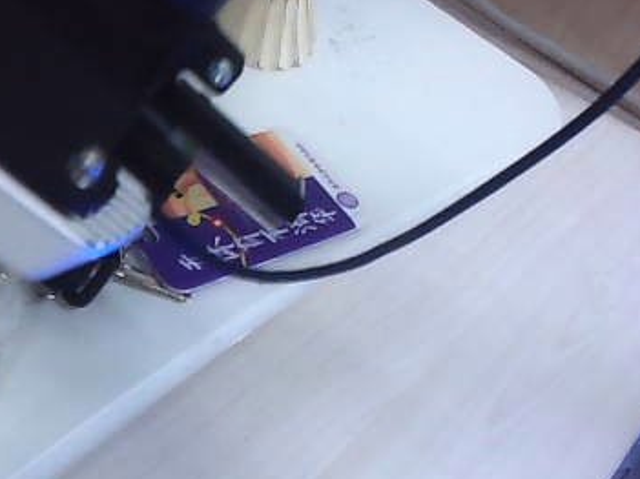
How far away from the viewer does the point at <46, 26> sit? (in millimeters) 162 mm
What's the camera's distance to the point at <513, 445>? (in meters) 0.394 m
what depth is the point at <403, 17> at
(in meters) 0.515 m
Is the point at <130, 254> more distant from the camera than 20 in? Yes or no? no
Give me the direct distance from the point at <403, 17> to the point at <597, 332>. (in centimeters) 21.7 cm
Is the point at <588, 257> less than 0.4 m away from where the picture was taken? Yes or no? no
